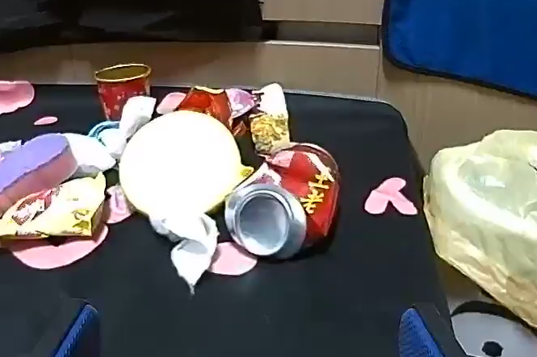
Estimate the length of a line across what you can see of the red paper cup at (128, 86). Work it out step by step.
True size ≈ 6.1 cm
Endpoints: (99, 97), (149, 80)
Apparent size = sqrt((149 - 99)^2 + (97 - 80)^2) = 53 px
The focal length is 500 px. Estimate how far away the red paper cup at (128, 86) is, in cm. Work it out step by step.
Depth = focal length * true size / apparent size = 500 * 6.1 / 53 = 57.5 cm
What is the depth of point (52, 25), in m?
0.645
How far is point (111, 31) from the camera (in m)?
0.630
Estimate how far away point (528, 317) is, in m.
0.389
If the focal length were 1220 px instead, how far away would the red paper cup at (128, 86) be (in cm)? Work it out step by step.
Depth = focal length * true size / apparent size = 1220 * 6.1 / 53 = 140.4 cm
